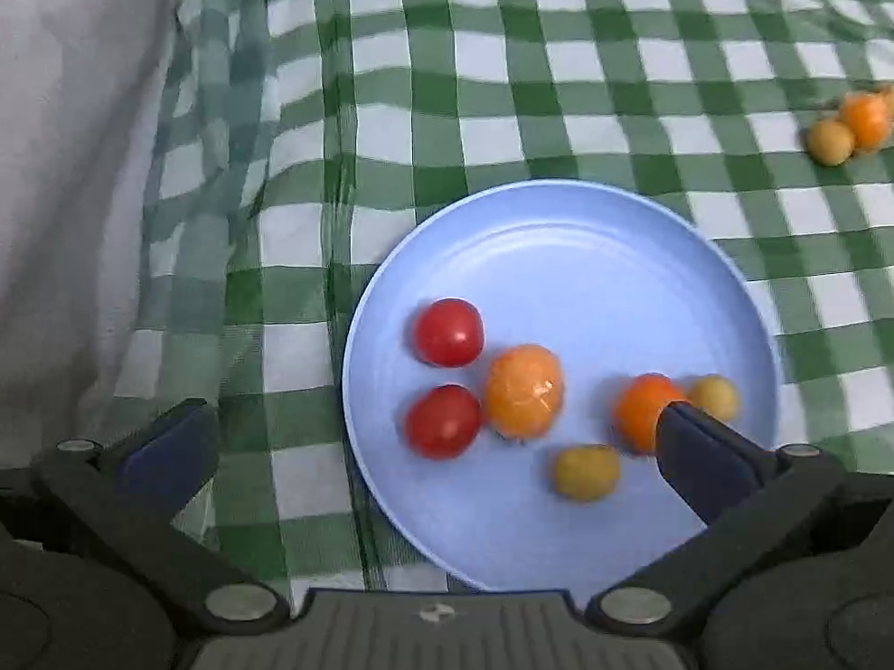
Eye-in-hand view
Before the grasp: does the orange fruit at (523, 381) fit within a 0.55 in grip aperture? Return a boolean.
False
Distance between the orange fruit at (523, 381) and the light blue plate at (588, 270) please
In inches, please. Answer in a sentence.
A straight line from the orange fruit at (523, 381) to the light blue plate at (588, 270) would be 3.0 in long.
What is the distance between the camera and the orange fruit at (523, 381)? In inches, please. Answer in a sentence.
Along the camera's viewing axis, the orange fruit at (523, 381) is 10.6 in out.
